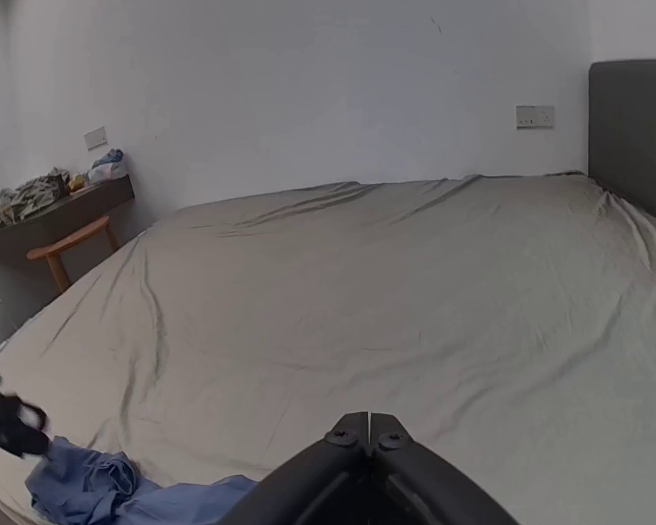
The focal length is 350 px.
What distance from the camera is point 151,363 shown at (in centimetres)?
60.2

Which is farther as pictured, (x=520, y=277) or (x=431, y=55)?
(x=431, y=55)

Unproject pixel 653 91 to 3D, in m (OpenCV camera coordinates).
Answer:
(0.954, -0.529, 0.659)

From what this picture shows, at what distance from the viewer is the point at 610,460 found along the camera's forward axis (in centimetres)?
27.3

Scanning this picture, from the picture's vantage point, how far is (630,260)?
2.001ft

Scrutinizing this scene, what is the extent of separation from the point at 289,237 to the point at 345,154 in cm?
58.1

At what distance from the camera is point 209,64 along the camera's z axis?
138.1cm

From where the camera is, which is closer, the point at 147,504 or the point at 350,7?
the point at 147,504

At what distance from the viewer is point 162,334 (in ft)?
2.284

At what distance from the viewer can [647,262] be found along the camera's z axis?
0.587 metres

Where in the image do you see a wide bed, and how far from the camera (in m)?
[353, 306], 0.676 m

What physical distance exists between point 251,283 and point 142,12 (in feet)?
5.056

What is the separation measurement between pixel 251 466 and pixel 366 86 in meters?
1.363

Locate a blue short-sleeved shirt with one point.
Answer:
(108, 488)

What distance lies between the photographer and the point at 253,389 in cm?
51.3

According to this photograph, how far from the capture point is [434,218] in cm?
102.1

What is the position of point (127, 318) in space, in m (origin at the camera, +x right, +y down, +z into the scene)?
(-0.497, 0.134, 0.781)

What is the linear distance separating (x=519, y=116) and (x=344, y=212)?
0.846 metres

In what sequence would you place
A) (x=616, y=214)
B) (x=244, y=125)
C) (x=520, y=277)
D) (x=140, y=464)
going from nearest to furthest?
(x=140, y=464) → (x=520, y=277) → (x=616, y=214) → (x=244, y=125)
